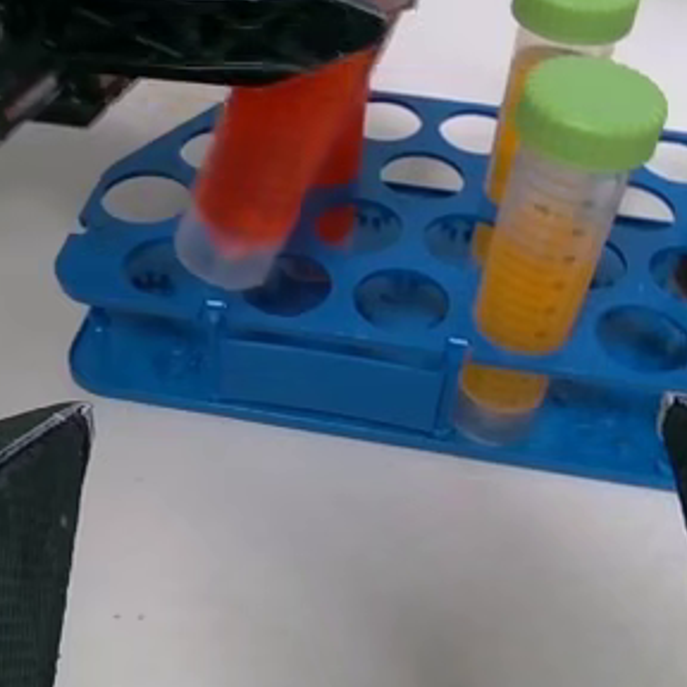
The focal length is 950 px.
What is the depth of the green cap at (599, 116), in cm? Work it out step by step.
Real size ≈ 3.1 cm
Endpoints: (523, 91), (657, 135)
Size in the image = sqrt((657 - 523)^2 + (135 - 91)^2) = 141 px
Distance from the camera = focal length * real size / size in the image = 950 * 3.1 / 141 = 20.9 cm
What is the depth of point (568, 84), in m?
0.218
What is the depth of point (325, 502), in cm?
26.9
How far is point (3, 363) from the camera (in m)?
0.301
